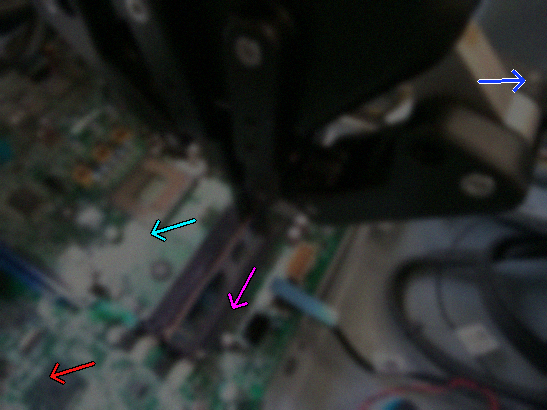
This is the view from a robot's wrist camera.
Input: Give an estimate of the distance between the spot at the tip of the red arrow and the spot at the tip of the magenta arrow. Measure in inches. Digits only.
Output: 3.7
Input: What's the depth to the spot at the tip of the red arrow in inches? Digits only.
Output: 6.5
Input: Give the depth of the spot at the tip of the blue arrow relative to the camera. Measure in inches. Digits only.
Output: 2.8
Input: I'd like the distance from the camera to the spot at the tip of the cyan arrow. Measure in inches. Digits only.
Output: 7.9
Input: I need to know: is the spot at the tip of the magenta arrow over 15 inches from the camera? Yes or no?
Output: no
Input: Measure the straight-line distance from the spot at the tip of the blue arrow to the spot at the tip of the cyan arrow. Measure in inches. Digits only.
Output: 7.3
